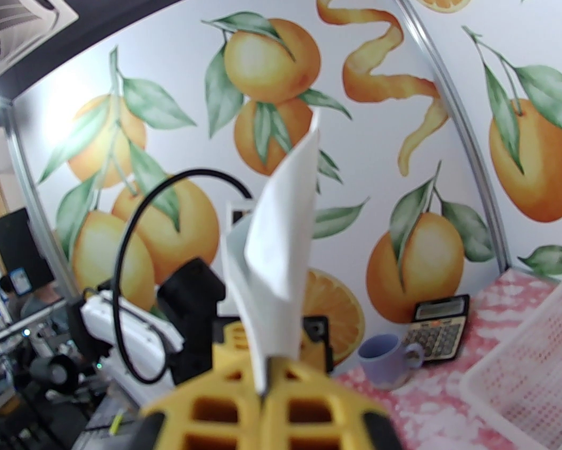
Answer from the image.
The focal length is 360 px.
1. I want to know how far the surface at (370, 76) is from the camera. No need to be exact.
74 centimeters
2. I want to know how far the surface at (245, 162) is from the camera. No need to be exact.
74 centimeters
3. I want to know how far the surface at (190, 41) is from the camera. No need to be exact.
69 centimeters
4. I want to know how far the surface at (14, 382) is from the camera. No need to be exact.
252 centimeters
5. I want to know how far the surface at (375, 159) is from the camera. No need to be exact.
77 centimeters
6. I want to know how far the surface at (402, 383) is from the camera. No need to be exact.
60 centimeters
